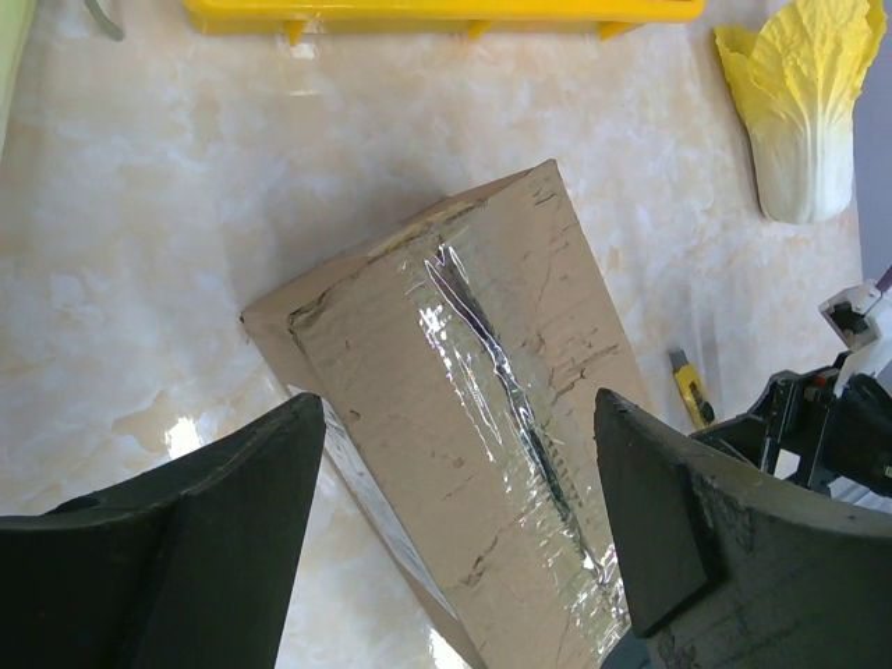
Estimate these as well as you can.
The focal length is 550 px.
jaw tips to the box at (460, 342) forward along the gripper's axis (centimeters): 8.4
